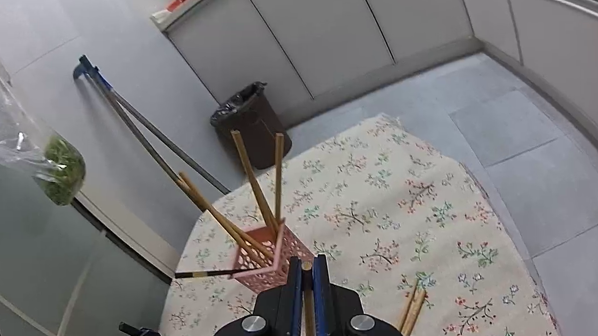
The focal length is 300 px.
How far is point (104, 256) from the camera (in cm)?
49.7
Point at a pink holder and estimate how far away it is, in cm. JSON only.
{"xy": [287, 245], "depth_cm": 36.3}
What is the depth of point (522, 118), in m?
0.722
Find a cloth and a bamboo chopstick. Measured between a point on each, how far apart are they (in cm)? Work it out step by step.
Cloth: at (394, 213), depth ≈ 42.0 cm
Bamboo chopstick: at (279, 135), depth ≈ 33.6 cm
Difference in the image plane ≈ 18.6 cm
Depth difference = 42.0 - 33.6 = 8.4 cm
Distance = √(difference in the image plane² + depth difference²) = √(18.6² + 8.4²) = 20.4 cm
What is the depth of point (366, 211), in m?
0.440
